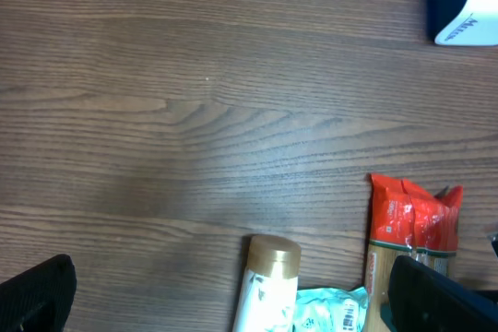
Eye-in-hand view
Looking down the gripper's axis, the fingertips are behind the mint-green packet at x=330, y=308 by 123mm.
The left/right gap between the gripper fingers and the mint-green packet at x=330, y=308 measures 98mm to the right.
